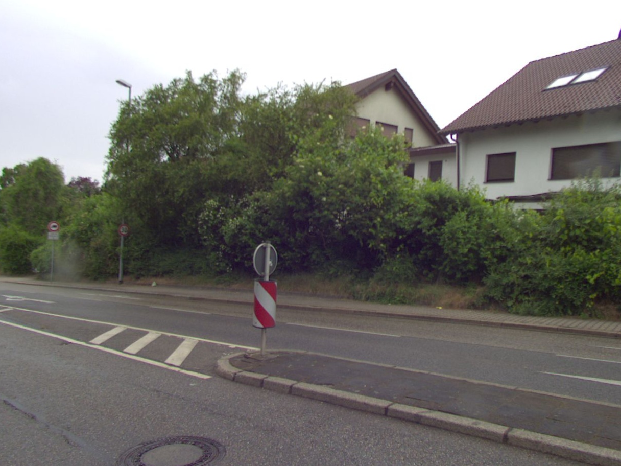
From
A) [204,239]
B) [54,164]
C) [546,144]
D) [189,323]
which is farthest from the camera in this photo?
[54,164]

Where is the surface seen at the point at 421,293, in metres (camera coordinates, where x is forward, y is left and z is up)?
(15.38, -3.33, -1.78)

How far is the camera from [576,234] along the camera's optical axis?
42.2ft

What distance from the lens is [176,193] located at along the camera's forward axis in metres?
22.2

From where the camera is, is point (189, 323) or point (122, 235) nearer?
point (189, 323)

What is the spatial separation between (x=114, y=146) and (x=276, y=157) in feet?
32.1

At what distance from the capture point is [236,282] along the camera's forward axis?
21.1 m

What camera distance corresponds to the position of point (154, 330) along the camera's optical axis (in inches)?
397

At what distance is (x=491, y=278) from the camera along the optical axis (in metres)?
14.1

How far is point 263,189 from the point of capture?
2036cm

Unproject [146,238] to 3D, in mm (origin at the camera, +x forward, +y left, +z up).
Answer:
(26481, 8545, -282)

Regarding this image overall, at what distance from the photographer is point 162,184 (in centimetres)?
2528

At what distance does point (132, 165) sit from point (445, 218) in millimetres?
15490

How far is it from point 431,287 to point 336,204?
3.99 metres

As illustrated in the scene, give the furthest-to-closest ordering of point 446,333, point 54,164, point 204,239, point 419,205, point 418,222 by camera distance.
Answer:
point 54,164 > point 204,239 > point 419,205 > point 418,222 > point 446,333

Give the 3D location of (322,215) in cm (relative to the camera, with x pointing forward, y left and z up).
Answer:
(1710, -39, 55)

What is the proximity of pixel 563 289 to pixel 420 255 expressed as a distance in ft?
17.8

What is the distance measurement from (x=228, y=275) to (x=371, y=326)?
36.4 ft

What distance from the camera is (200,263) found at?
23044 millimetres

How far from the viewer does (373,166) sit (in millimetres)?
18789

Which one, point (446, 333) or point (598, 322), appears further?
point (598, 322)

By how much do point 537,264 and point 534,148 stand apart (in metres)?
11.4

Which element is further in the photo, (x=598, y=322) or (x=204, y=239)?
(x=204, y=239)
